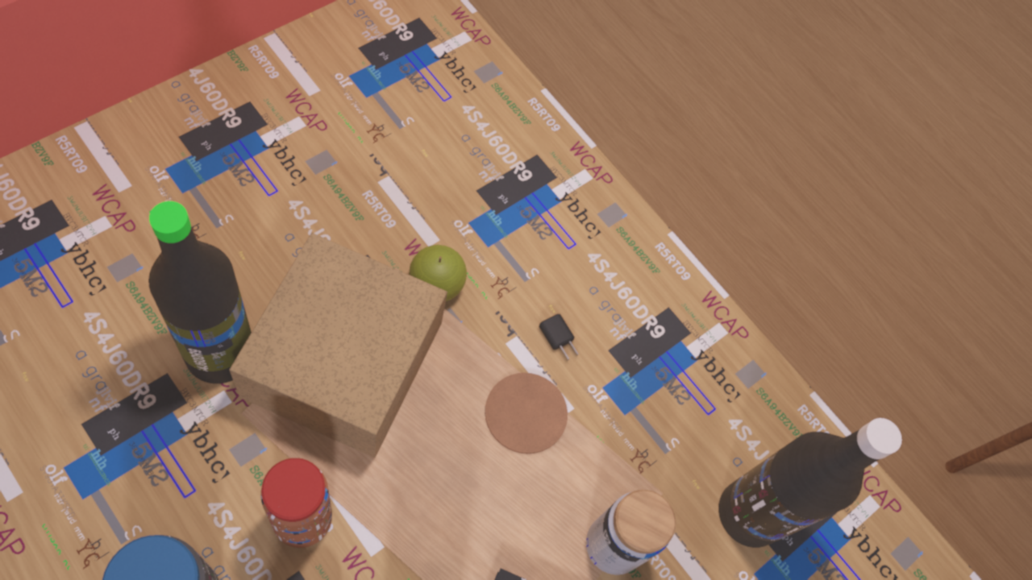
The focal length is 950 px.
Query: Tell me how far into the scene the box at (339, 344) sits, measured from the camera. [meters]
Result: From the lens, the box at (339, 344) is about 0.971 m away.
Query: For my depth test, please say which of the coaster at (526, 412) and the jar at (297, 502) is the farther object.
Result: Seen from the camera, of the coaster at (526, 412) and the jar at (297, 502) the further one is the coaster.
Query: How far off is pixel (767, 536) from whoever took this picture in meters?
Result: The camera is separated from pixel (767, 536) by 0.982 m.
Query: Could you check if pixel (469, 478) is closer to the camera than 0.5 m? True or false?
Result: False
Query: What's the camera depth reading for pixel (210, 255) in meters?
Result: From where the picture was taken, pixel (210, 255) is about 0.848 m away.
